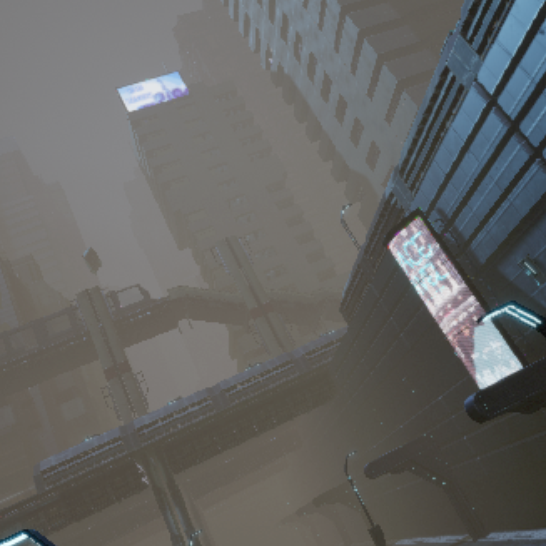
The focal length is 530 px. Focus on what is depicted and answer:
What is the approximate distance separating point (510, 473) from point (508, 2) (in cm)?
1616

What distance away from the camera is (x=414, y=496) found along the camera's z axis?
1174 inches

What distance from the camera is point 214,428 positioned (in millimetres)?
34041

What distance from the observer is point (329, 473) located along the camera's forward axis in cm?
4855

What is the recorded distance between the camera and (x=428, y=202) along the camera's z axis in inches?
726

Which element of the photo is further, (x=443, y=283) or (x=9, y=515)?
(x=9, y=515)

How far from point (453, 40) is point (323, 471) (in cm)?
4366

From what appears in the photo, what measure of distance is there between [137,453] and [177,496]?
3.69 m

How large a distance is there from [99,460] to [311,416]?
19999mm

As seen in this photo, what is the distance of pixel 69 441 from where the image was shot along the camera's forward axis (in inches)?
2375

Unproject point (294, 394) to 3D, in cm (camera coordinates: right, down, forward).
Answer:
(150, 834, 3587)

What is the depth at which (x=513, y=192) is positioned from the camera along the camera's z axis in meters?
14.6

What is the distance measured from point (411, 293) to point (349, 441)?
67.3 ft

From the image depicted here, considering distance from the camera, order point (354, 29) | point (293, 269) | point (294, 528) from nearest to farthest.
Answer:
point (354, 29), point (293, 269), point (294, 528)

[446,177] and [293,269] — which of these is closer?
[446,177]

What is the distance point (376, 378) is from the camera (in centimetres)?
2869

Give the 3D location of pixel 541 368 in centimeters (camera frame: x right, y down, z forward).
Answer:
(701, 251, 1380)

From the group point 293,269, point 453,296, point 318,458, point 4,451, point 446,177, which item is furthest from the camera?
point 293,269

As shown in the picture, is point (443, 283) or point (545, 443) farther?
point (443, 283)

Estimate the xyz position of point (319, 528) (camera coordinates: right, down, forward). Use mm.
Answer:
(5860, 31903, 64956)

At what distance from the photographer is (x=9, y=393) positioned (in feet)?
167

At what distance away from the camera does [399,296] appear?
75.0 feet

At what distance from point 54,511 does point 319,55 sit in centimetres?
4388
